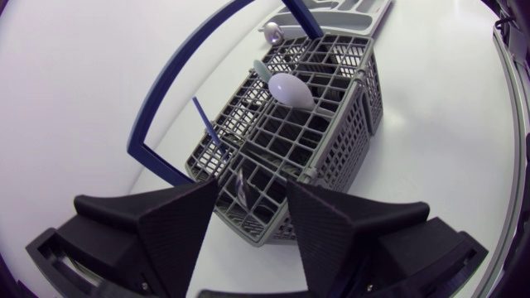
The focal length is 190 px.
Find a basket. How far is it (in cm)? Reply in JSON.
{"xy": [315, 124], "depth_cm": 14.3}
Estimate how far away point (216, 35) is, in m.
0.669
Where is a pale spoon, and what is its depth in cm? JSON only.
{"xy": [290, 89], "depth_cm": 13.7}
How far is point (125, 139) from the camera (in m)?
0.573
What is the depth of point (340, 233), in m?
0.046
